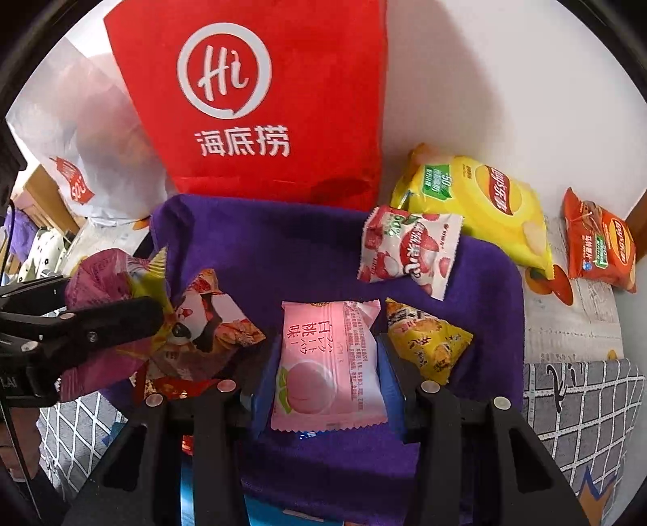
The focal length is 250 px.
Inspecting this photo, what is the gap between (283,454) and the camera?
0.130 meters

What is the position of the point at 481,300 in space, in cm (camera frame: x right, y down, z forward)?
(11.8, 1.9, 16.8)

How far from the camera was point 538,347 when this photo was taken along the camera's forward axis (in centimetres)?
15.3

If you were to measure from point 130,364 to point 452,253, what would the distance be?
0.698ft

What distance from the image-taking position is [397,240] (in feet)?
0.578

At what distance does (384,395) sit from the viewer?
90 mm

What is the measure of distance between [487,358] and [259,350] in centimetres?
14.8

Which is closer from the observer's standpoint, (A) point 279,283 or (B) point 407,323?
(B) point 407,323

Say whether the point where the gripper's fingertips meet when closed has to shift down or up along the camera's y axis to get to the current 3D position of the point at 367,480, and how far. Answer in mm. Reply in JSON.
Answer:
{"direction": "down", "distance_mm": 94}

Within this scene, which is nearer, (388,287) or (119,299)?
(119,299)

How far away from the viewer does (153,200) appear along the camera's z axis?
0.253 metres

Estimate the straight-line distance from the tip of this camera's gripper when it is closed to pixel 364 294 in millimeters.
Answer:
73

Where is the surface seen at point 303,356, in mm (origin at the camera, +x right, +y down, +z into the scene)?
(-11, 35, 103)

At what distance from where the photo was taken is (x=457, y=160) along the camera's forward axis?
0.212 metres

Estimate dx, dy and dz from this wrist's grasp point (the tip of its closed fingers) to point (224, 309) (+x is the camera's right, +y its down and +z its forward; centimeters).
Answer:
(-6.2, -1.7, 0.6)

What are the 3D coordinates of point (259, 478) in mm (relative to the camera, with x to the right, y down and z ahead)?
(-46, 134, 119)

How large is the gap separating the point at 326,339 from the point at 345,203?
0.134 m

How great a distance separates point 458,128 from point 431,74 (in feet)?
0.232

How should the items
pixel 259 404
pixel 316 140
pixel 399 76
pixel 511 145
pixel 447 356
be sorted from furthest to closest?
pixel 511 145
pixel 399 76
pixel 316 140
pixel 447 356
pixel 259 404

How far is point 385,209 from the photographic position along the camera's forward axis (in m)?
0.186

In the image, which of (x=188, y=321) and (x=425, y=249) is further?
(x=425, y=249)

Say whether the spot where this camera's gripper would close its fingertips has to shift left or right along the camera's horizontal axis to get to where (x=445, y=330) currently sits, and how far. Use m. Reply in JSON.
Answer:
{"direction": "right", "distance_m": 0.068}

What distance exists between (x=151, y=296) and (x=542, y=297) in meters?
0.311

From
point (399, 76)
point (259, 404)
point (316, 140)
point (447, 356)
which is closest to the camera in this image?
point (259, 404)

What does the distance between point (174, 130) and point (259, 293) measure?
17.6 cm

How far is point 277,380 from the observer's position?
3.89 inches

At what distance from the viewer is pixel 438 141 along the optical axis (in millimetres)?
235
